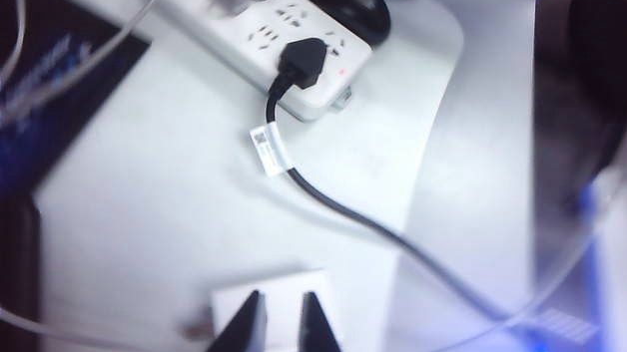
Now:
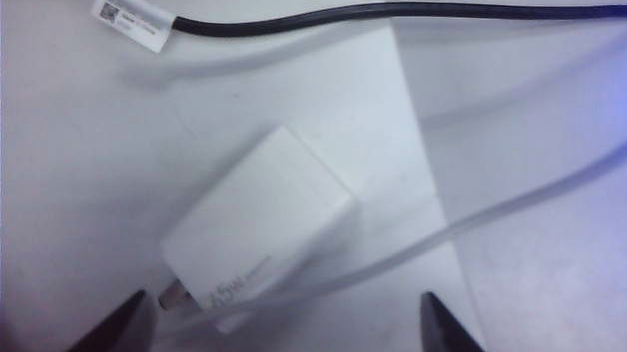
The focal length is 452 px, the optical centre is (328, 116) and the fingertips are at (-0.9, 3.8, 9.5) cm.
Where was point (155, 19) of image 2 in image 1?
[281, 159]
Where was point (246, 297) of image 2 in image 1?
out of view
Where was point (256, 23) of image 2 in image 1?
[332, 200]
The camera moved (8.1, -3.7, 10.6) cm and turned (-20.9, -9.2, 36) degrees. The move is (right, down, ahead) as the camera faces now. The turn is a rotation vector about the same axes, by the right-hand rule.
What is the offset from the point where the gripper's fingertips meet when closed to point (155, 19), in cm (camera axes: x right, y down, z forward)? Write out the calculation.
Match in image 1: (281, 159)
Lens distortion: small
Without the rotation = (281, 159) rotated by (20.9, 9.2, -36) degrees = (333, -1)
Parallax in x = 333 - 155 = 178 px
Pixels from centre = 333 - 328 = 5 px
Depth = (focal length · move right - pixels from centre · move ahead) / parallax = (452 · 8.1 - 5 · 10.6) / 178 = (3661.2 - 53) / 178 = 3608.2 / 178 = 20.3 cm
Right of the camera = (x - centre x) · depth / focal length = (155 - 328) · 20.3 / 452 = -7.8 cm
Down from the camera = (y - centre y) · depth / focal length = (19 - 116) · 20.3 / 452 = -4.4 cm
From the fingertips = (right, down, depth) - fingertips = (-7.8, -4.4, 20.3) - (-0.9, 3.8, 9.5) = (-6.9, -8.2, 10.8) cm
If I closed now, would that point be between the fingertips? no
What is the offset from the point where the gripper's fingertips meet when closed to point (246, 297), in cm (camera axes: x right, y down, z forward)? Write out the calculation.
Match in image 1: out of view, so can't triangulate
Depth ≈ 16.0 cm
Right of the camera = (x - centre x) · depth / focal length = (246 - 328) · 16.0 / 452 = -2.9 cm
Down from the camera = (y - centre y) · depth / focal length = (297 - 116) · 16.0 / 452 = 6.4 cm
From the fingertips = (right, down, depth) - fingertips = (-2.9, 6.4, 16.0) - (-0.9, 3.8, 9.5) = (-2.0, 2.6, 6.5) cm
If I closed now, would that point be between the fingertips? no
